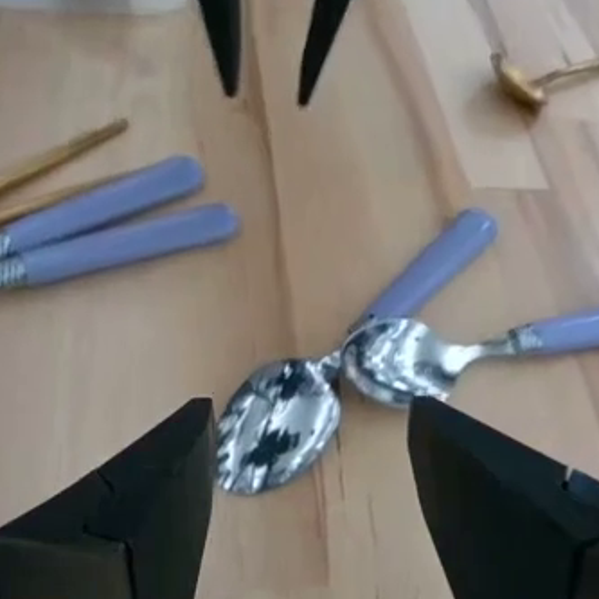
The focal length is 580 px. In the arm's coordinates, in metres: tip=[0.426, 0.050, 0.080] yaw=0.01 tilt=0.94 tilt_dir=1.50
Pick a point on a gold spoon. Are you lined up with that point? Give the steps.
Gold spoon: at (524, 89)
Where the gripper would land if it went straight down: (267, 529)
Error right in the image: about 0.131 m
Error up in the image: about 0.219 m
Image right, in the arm's axes = (cos(yaw), sin(yaw)) = (cos(0.01), sin(0.01)) = (1.000, 0.010)
Image up, in the arm's axes = (-sin(yaw), cos(yaw)) = (-0.010, 1.000)
Move = error right * image right + error up * image up = 0.131 * (1.000, 0.010) + 0.219 * (-0.010, 1.000) = (0.129, 0.220) m
New position = tip + move = (0.426, 0.050) + (0.129, 0.220) = (0.555, 0.270) m
Length of the move = sqrt(0.129^2 + 0.220^2) = 0.255 m
Lined up (within 0.02 m)? 0.255 >= 0.02, so no
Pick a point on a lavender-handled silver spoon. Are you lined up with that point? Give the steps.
Lavender-handled silver spoon: at (403, 366)
Where the gripper would land if it went straight down: (267, 529)
Error right in the image: about 0.047 m
Error up in the image: about 0.055 m
Image right, in the arm's axes = (cos(yaw), sin(yaw)) = (cos(0.01), sin(0.01)) = (1.000, 0.010)
Image up, in the arm's axes = (-sin(yaw), cos(yaw)) = (-0.010, 1.000)
Move = error right * image right + error up * image up = 0.047 * (1.000, 0.010) + 0.055 * (-0.010, 1.000) = (0.046, 0.055) m
New position = tip + move = (0.426, 0.050) + (0.046, 0.055) = (0.472, 0.105) m
Length of the move = sqrt(0.046^2 + 0.055^2) = 0.072 m
Lined up (within 0.02 m)? 0.072 >= 0.02, so no
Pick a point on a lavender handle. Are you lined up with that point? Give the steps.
Lavender handle: at (168, 180)
Where the gripper would land if it went straight down: (267, 529)
Error right in the image: about -0.044 m
Error up in the image: about 0.137 m
Image right, in the arm's axes = (cos(yaw), sin(yaw)) = (cos(0.01), sin(0.01)) = (1.000, 0.010)
Image up, in the arm's axes = (-sin(yaw), cos(yaw)) = (-0.010, 1.000)
Move = error right * image right + error up * image up = -0.044 * (1.000, 0.010) + 0.137 * (-0.010, 1.000) = (-0.045, 0.137) m
New position = tip + move = (0.426, 0.050) + (-0.045, 0.137) = (0.381, 0.187) m
Length of the move = sqrt((-0.045)^2 + 0.137^2) = 0.144 m
Lined up (within 0.02 m)? 0.144 >= 0.02, so no
